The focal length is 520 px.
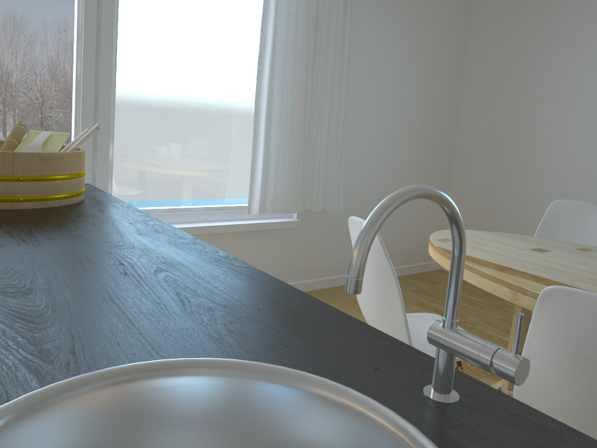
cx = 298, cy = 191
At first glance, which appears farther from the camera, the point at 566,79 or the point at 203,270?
the point at 566,79

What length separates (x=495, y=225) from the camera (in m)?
4.28

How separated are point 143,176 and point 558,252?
222cm

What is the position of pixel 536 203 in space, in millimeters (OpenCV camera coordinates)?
(1841, 96, 3998)

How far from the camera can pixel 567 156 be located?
3.80m

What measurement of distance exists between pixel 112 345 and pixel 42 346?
0.24 ft

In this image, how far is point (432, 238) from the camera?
95.7 inches

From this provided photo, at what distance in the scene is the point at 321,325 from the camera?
0.67 m

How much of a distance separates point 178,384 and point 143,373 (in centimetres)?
4

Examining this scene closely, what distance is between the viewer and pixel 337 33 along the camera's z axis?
3520 millimetres

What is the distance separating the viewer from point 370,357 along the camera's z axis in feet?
1.94

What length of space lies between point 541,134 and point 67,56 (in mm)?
3328

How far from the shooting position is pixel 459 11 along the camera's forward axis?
4.33m

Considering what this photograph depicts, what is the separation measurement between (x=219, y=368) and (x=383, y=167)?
11.9 feet

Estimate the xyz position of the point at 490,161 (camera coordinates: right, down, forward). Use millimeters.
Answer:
(1602, -246, 4303)

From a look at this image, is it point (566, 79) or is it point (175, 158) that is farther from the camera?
point (566, 79)

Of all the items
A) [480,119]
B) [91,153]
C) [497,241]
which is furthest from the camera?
[480,119]

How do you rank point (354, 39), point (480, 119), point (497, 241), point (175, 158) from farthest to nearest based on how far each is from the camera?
point (480, 119), point (354, 39), point (175, 158), point (497, 241)

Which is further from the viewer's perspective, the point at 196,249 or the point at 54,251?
the point at 196,249

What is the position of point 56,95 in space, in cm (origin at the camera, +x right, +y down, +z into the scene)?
(-125, -50, 267)

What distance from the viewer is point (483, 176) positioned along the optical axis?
436 centimetres

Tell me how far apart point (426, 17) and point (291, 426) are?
160 inches

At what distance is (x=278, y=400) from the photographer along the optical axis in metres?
0.53
